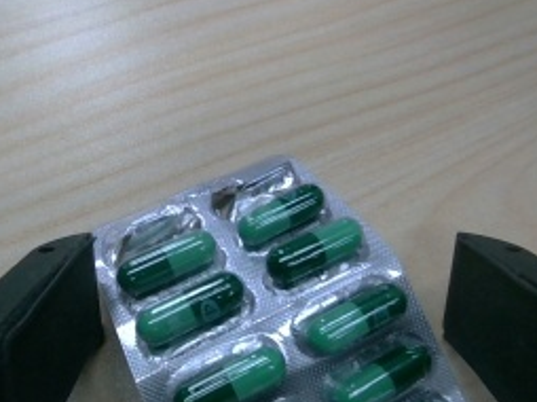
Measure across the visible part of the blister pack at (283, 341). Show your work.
Actual size ≈ 5.1 cm
Opposite edges: (143, 401), (410, 287)
Apparent size = √((410 - 143)² + (401 - 287)²) = 290 px
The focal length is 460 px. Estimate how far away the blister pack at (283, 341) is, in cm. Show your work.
Depth = focal length × actual size / apparent size = 460 × 5.1 / 290 = 8.1 cm
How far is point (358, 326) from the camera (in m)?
0.086
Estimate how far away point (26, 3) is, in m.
0.154
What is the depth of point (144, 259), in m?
0.083
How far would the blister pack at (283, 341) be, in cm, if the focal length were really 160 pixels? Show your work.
Depth = focal length × actual size / apparent size = 160 × 5.1 / 290 = 2.8 cm
